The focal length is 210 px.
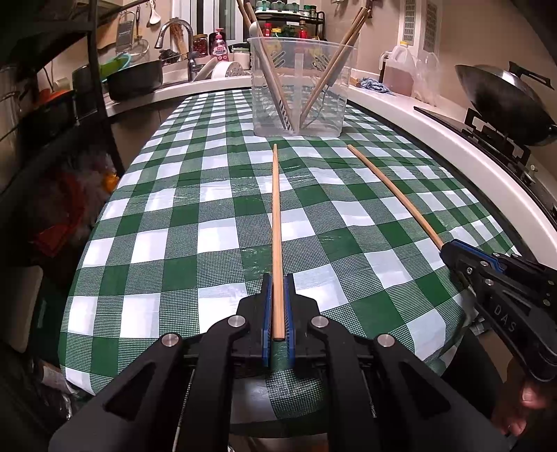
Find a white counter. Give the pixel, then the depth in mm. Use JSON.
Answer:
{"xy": [429, 126], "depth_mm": 274}

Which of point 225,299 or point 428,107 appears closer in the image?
point 225,299

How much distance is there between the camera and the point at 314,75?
24.5 cm

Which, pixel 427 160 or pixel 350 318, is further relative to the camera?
pixel 427 160

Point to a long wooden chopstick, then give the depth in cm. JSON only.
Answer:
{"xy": [276, 223], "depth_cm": 16.4}

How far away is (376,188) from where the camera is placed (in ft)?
0.692

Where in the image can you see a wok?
(505,101)

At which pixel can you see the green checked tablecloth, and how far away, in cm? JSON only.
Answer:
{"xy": [195, 223], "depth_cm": 16.7}

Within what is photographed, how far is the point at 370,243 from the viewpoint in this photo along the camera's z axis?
153 mm

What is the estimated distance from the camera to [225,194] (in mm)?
194

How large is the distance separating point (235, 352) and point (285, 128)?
0.991ft

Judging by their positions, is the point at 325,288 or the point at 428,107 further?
the point at 428,107

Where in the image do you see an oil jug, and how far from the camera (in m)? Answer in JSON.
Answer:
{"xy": [400, 70], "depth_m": 0.570}

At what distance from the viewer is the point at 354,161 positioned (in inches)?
9.95

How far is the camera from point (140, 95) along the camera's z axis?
0.514 metres

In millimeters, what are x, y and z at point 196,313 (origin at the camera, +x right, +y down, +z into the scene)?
(-49, 52, 113)

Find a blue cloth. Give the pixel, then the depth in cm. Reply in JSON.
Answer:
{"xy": [376, 85], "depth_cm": 52.1}

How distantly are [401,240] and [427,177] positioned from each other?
0.156m

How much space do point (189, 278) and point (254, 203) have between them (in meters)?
0.087

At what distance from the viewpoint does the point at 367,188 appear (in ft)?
0.691

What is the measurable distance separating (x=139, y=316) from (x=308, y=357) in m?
0.109

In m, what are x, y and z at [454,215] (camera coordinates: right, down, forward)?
(0.204, -0.013, 0.187)

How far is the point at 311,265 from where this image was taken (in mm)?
140
